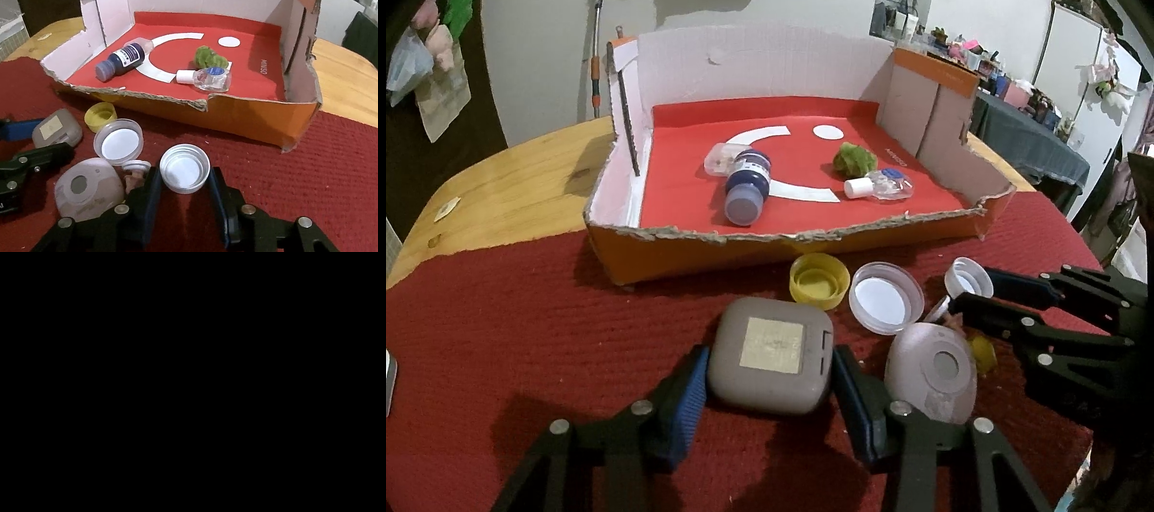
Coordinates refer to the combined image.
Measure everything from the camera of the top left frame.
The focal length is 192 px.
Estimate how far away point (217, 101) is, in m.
0.109
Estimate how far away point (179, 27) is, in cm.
29.5
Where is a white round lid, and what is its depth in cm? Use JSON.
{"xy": [185, 173], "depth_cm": 12.0}
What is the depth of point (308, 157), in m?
0.136
